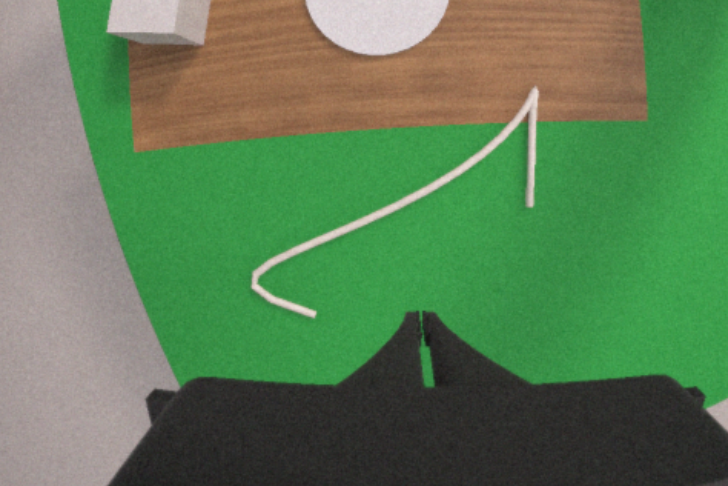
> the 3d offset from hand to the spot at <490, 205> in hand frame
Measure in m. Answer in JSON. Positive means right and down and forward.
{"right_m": 0.058, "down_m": -0.011, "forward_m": 0.174}
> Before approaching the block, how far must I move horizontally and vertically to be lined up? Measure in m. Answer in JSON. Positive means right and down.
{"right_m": -0.154, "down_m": -0.149}
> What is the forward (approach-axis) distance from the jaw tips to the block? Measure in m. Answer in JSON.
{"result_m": 0.123}
